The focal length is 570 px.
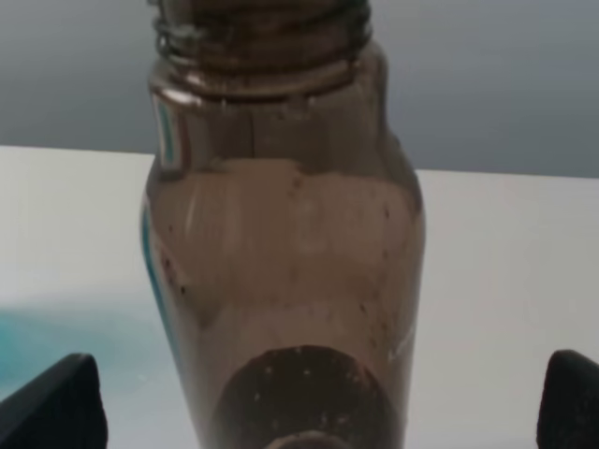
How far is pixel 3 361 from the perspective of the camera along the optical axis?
0.301 m

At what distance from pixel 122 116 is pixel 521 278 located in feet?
1.455

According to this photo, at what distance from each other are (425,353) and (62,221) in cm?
26.0

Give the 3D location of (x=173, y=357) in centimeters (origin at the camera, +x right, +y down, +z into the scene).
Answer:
(-6.6, 6.8, 29.5)

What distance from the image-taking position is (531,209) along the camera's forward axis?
390mm

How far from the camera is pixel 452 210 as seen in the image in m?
0.393

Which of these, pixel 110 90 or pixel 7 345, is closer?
pixel 7 345

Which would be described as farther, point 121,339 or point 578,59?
point 578,59

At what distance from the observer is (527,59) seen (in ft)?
1.549

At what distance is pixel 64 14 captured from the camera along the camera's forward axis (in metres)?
0.546

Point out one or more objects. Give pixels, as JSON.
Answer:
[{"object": "bottle", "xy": [281, 253]}]

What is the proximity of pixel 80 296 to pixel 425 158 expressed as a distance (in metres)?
0.344

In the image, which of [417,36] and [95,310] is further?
[417,36]

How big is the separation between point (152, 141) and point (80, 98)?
82 millimetres

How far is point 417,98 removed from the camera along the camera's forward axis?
20.25 inches

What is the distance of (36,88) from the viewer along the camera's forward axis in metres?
0.594

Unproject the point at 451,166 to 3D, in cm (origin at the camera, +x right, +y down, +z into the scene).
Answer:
(14.4, -5.7, 54.8)

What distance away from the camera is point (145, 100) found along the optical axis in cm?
59.2
